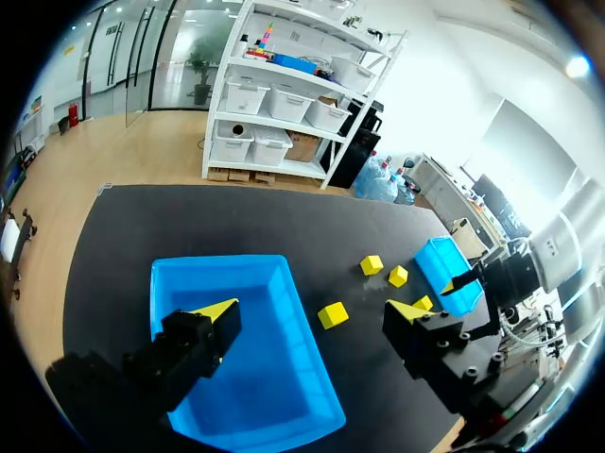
Between the spot at pixel (304, 327) and the spot at pixel (390, 114), the lens is nearest to the spot at pixel (304, 327).
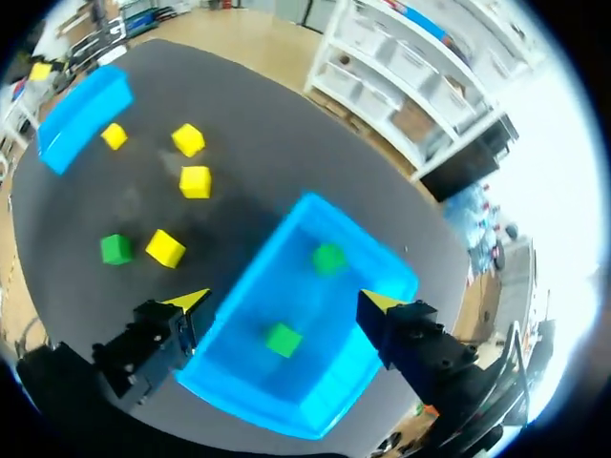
Between the spot at pixel (119, 206) and the spot at pixel (363, 376), the lens is nearest to the spot at pixel (363, 376).
